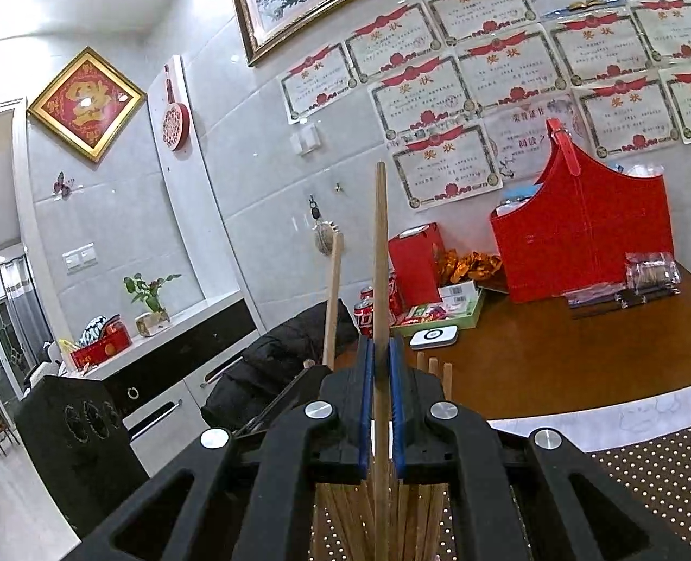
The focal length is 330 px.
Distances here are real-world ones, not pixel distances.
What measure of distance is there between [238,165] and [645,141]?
1348 millimetres

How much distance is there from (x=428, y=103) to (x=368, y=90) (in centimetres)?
18.5

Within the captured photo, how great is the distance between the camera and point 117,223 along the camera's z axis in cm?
124.3

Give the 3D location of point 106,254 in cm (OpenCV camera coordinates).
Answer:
(-104.8, -9.5, 118.0)

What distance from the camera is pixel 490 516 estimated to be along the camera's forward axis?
0.150 feet

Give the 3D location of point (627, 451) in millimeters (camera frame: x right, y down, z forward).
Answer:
(279, 184, 216)

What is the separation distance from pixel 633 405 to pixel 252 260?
130.8 cm

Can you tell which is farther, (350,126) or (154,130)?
(154,130)

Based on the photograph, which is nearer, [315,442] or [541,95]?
[315,442]

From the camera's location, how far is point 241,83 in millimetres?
1068

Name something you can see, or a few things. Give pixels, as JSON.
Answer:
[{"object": "chopstick", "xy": [380, 263]}]

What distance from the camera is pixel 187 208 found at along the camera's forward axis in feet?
4.67

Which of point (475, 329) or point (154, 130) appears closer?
point (475, 329)

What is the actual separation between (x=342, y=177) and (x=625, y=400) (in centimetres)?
92.7

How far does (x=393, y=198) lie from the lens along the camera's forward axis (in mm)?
939

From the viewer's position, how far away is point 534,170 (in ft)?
2.33

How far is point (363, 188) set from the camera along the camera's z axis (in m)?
0.98

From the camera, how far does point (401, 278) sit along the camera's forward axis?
848 mm
